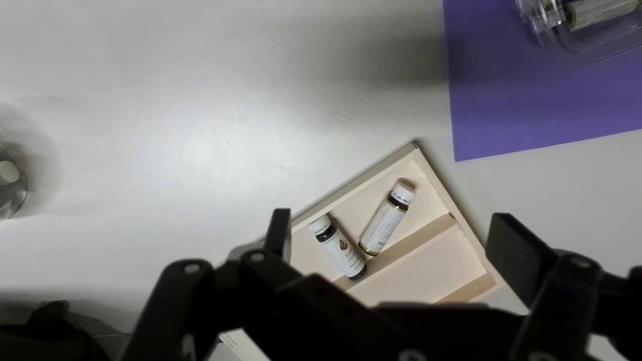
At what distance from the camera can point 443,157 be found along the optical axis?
0.368 meters

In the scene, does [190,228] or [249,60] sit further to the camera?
[190,228]

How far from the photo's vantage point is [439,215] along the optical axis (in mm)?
386

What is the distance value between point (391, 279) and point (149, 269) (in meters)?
0.267

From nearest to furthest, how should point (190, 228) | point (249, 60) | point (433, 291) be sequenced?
1. point (249, 60)
2. point (190, 228)
3. point (433, 291)

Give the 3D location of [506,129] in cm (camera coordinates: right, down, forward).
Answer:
(17.9, -5.2, 36.0)

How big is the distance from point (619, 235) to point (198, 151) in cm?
45.6

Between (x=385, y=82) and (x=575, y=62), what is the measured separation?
175 mm

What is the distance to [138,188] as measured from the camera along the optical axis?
1.230 feet

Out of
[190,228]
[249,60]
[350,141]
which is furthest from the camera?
[190,228]

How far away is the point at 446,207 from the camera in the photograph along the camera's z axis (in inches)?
15.10

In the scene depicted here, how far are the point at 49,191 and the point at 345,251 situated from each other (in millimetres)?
307

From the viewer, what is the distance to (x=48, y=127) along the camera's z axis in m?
0.354

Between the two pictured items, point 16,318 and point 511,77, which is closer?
point 511,77

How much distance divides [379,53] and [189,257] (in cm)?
28.8

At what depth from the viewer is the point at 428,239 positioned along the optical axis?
37.4 cm

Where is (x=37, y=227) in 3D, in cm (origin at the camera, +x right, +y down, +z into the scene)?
(-30.1, 4.7, 38.8)

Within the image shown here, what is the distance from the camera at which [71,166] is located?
14.43 inches

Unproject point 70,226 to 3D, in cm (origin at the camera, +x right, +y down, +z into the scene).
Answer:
(-26.6, 4.7, 38.8)

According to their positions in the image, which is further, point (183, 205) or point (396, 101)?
point (183, 205)

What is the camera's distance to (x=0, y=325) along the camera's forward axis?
1.354 feet

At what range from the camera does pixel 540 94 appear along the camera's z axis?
0.349 metres

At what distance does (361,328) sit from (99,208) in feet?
1.268
